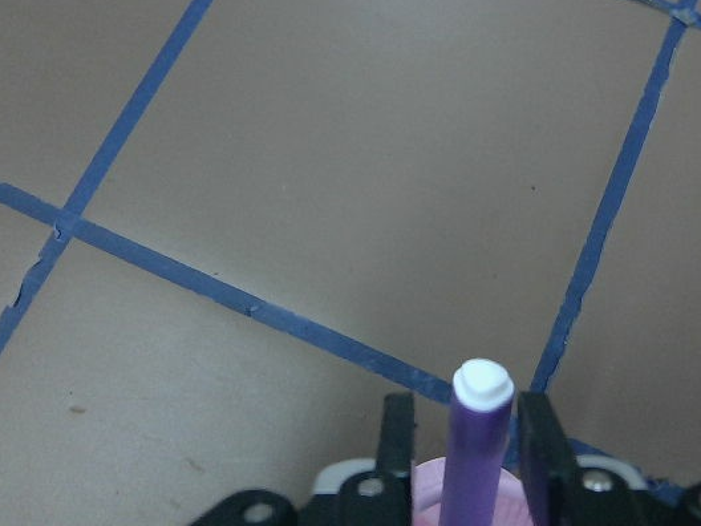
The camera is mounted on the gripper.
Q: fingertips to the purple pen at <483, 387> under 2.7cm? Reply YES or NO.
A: YES
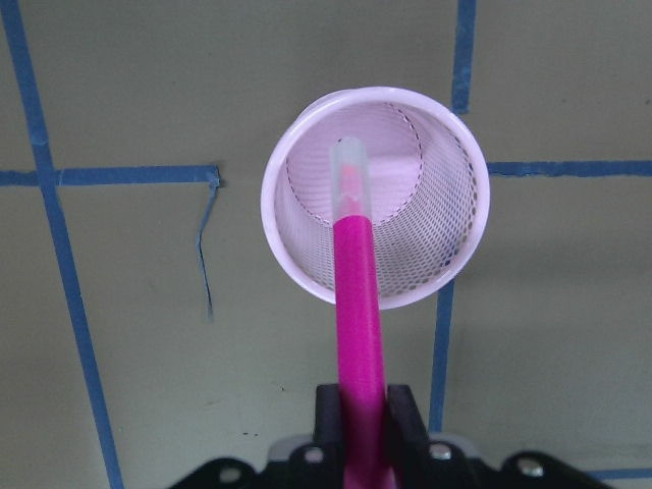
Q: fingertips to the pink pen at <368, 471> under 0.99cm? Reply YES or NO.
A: NO
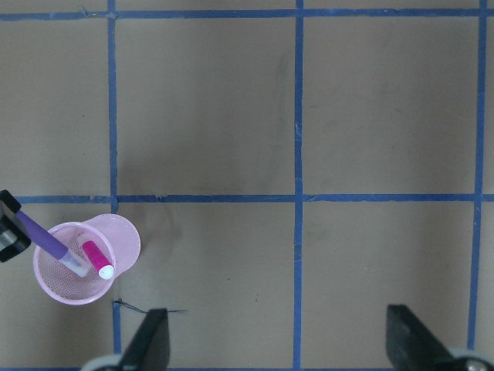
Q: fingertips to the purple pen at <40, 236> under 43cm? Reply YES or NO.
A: YES
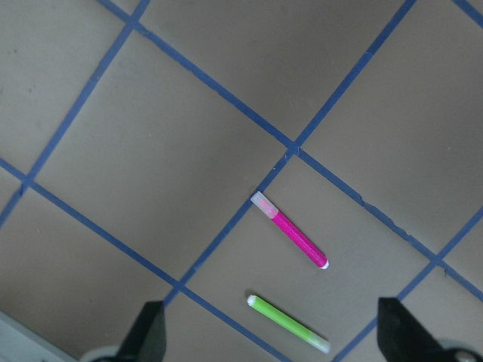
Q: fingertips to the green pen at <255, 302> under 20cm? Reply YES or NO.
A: NO
